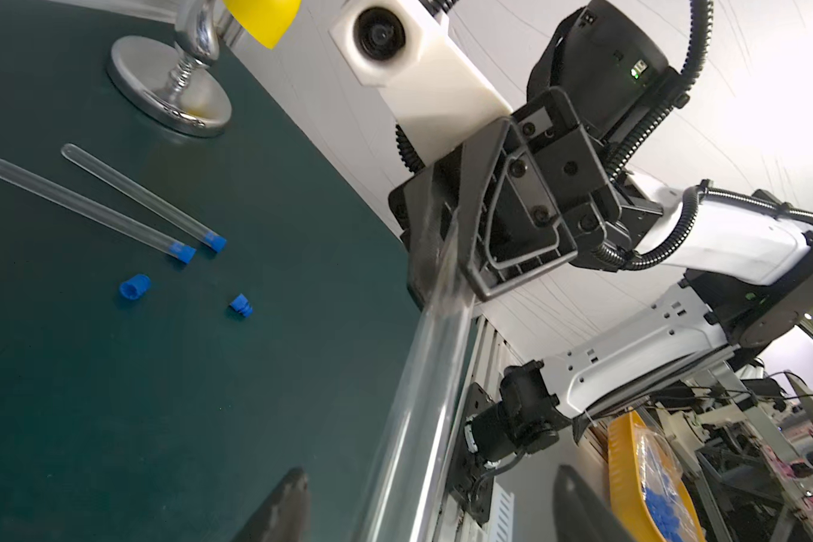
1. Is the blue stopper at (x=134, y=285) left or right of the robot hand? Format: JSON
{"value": "left"}
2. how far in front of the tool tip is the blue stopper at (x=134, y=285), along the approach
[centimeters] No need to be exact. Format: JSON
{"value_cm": 24}
